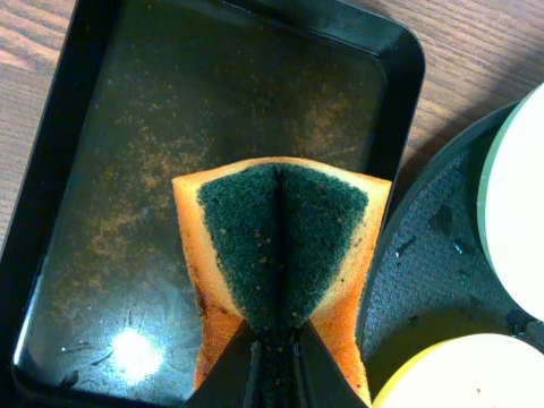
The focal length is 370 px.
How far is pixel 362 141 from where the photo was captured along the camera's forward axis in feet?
0.794

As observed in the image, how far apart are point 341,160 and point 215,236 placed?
0.560 feet

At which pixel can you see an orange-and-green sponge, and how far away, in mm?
(283,245), 84 mm

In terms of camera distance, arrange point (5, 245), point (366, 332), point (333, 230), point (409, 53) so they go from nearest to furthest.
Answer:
1. point (333, 230)
2. point (5, 245)
3. point (409, 53)
4. point (366, 332)

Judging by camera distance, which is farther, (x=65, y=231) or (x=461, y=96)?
(x=461, y=96)

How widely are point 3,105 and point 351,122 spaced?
20.9cm

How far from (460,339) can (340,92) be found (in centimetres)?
17.6

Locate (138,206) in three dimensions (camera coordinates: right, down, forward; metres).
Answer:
(-0.080, 0.002, 0.221)

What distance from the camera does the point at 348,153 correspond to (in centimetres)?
24.1

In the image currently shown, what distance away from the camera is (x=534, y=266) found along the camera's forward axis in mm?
253

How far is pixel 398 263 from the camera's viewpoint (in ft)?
0.815

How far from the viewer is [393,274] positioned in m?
0.248

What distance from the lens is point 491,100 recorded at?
0.261 metres

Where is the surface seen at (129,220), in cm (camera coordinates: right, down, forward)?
(-8.5, 1.0, 22.0)

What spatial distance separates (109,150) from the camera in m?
0.218

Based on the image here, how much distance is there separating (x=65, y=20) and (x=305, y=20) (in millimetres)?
143

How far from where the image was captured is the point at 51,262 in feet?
0.699

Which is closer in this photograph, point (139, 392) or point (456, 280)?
point (139, 392)
